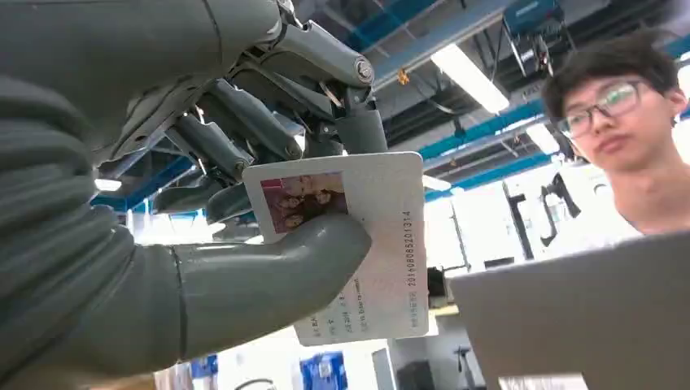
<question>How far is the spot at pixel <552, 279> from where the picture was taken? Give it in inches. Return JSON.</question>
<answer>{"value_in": 10.4}</answer>
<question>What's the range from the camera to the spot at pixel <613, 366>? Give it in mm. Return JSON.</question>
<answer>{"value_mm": 247}</answer>
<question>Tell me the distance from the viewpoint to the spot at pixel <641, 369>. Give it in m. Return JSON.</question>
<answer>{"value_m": 0.238}</answer>
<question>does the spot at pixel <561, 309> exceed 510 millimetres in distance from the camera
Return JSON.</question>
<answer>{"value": false}</answer>
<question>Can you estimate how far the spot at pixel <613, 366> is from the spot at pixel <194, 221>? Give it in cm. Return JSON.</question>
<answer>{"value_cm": 458.8}</answer>
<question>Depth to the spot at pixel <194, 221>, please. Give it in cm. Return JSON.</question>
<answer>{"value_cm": 430.7}</answer>
